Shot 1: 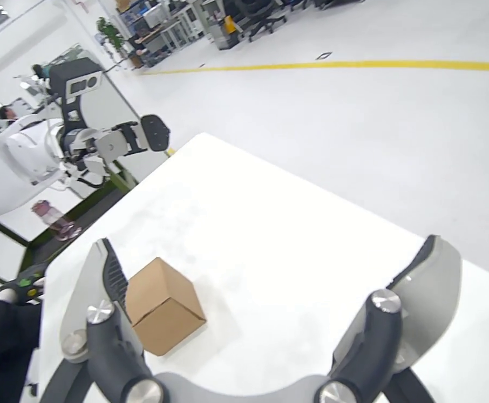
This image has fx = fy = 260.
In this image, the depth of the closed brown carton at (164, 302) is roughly 30.6 cm.
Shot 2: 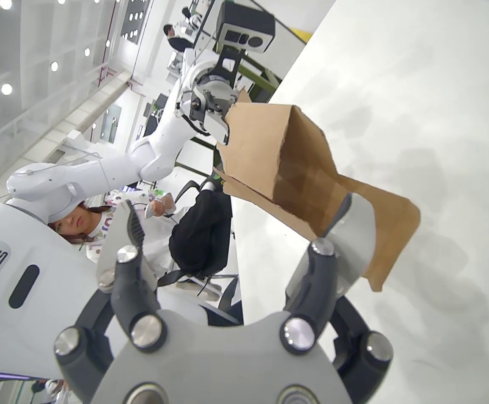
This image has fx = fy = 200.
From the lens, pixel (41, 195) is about 40.7 cm away.
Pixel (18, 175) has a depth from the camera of 39.2 cm.
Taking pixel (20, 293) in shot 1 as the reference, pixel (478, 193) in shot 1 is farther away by 18.6 cm.
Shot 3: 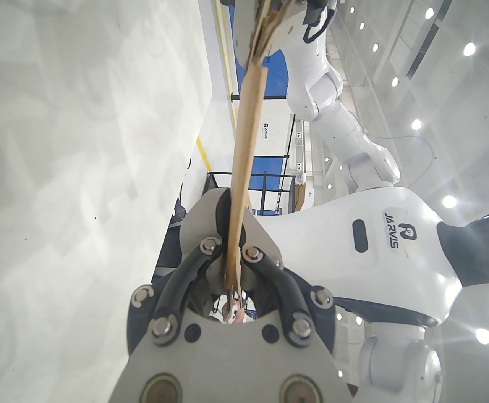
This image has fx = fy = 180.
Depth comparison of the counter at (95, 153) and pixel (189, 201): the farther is pixel (189, 201).
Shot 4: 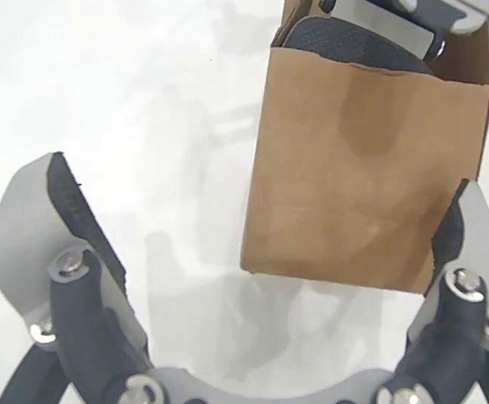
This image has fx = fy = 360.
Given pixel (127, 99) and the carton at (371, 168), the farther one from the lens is pixel (127, 99).
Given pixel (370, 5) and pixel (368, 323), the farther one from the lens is pixel (368, 323).
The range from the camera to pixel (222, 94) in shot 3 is 266.8 cm.
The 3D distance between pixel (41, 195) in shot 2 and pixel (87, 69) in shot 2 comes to 715.0 cm.
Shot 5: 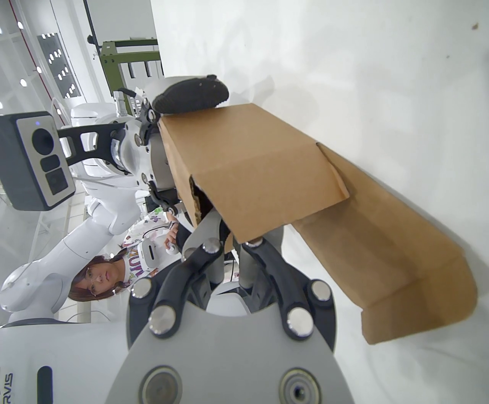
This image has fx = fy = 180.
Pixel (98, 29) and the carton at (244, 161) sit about 165.0 cm from each other.
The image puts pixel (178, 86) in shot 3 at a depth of 38.6 cm.
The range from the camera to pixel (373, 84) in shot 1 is 171.7 cm.
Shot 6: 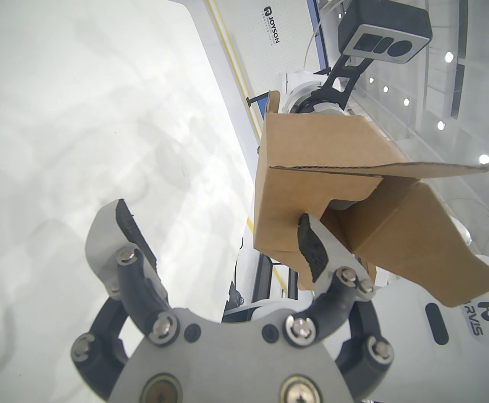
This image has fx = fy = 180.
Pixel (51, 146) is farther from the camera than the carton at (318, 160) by 6.8 cm.
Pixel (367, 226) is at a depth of 12.8 cm.
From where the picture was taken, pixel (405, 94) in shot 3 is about 346.6 cm away.
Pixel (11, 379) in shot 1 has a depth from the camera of 57.9 cm.
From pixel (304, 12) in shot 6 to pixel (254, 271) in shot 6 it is 307.9 cm.
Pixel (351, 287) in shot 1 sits 28.9 cm from the camera.
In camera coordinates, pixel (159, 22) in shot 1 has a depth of 439.2 cm.
